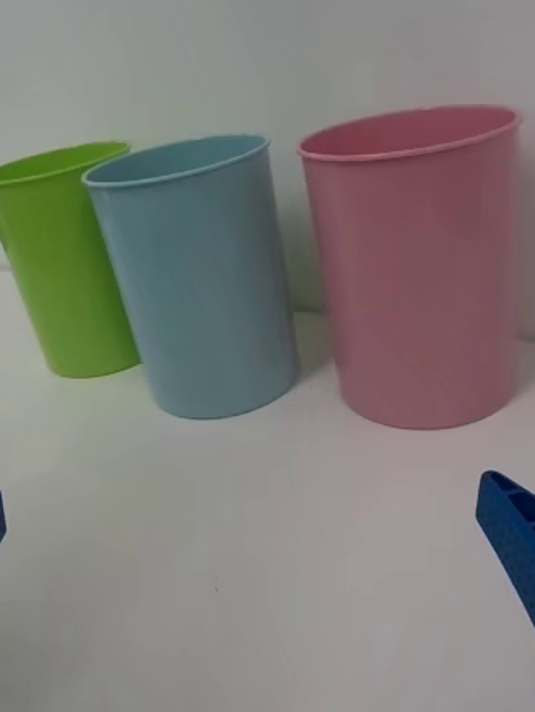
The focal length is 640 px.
measured depth of the pink bin seen at (415, 280): 46.0 cm
measured depth of the spot at (353, 491): 46.9 cm
measured depth of the lime green bin seen at (59, 262): 62.8 cm
measured depth of the light blue bin seen at (202, 280): 51.8 cm
measured depth of the spot at (300, 38): 59.1 cm
